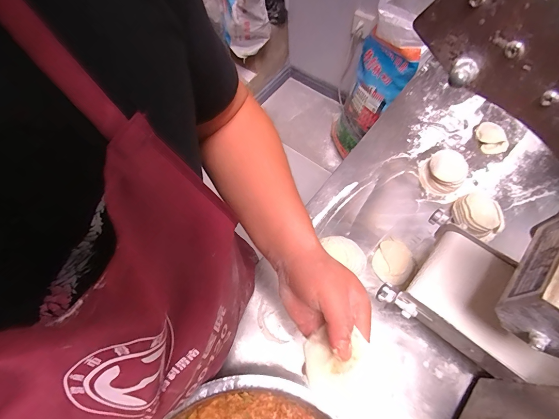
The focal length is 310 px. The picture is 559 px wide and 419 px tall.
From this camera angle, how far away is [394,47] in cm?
104.3

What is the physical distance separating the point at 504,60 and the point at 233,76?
0.773 feet

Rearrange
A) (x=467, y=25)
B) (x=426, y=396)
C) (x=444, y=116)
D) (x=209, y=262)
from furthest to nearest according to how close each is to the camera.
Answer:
1. (x=444, y=116)
2. (x=426, y=396)
3. (x=209, y=262)
4. (x=467, y=25)

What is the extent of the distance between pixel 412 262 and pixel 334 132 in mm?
1146

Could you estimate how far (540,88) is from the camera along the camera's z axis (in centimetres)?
16.7

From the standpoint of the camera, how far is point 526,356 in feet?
1.30

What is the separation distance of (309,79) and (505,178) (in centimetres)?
136.2

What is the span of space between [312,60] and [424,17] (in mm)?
1684

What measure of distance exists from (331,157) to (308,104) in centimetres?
39.0

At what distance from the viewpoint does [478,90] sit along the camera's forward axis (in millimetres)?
190

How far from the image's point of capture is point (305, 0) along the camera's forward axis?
1521 mm

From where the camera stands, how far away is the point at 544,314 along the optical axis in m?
0.29

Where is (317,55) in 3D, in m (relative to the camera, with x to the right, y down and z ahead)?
(0.204, -0.824, 1.668)

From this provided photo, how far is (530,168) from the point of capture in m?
0.65

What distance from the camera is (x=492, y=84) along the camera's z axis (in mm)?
182

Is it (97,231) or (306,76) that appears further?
(306,76)

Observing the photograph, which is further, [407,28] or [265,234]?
[407,28]

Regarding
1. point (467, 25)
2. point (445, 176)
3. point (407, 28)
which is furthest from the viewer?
point (407, 28)

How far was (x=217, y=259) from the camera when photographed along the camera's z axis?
279 millimetres

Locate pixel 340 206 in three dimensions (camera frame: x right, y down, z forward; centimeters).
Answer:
(12.4, -0.7, 63.2)

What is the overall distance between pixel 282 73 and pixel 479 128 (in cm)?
140.2

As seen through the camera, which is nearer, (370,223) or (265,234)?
(265,234)

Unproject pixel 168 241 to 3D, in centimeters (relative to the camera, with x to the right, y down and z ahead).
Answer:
(-8.1, 2.4, 22.7)
